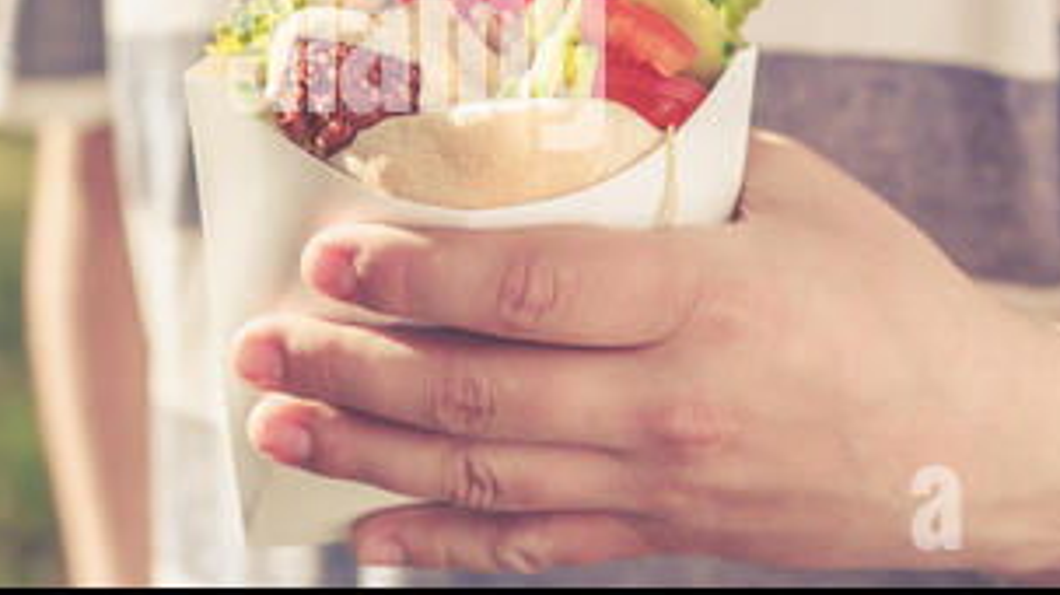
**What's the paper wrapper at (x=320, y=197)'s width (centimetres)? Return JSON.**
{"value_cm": 12.1}

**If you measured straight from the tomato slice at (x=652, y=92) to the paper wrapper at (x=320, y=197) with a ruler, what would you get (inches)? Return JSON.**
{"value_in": 2.8}

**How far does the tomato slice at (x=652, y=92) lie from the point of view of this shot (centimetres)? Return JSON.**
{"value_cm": 43.9}

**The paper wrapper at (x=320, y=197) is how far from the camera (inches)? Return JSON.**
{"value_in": 17.5}

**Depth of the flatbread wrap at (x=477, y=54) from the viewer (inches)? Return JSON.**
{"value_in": 17.3}

